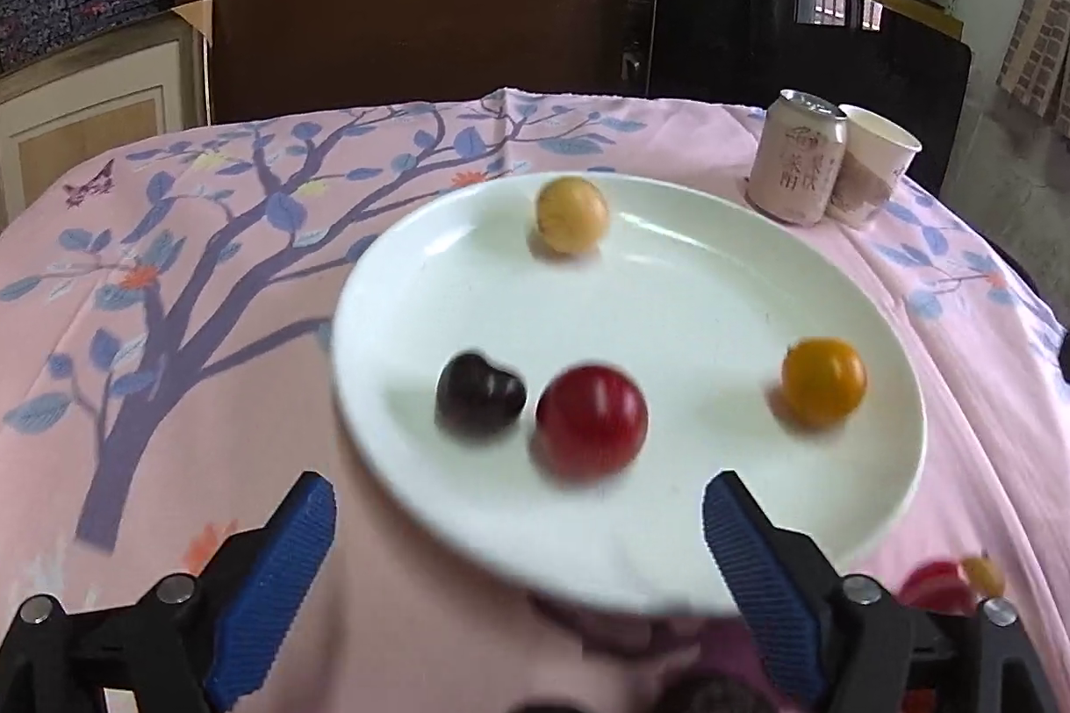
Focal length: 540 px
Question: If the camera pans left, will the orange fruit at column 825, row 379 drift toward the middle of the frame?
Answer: No.

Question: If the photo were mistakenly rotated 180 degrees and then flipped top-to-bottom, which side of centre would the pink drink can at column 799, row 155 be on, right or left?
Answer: Left.

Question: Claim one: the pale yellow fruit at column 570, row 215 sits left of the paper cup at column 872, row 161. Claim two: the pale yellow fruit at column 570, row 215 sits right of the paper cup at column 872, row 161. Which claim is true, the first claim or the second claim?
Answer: The first claim.

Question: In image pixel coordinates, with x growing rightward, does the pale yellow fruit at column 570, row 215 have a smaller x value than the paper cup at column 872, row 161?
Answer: Yes.

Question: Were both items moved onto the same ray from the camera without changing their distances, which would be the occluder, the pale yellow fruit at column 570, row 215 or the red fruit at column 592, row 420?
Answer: The red fruit.

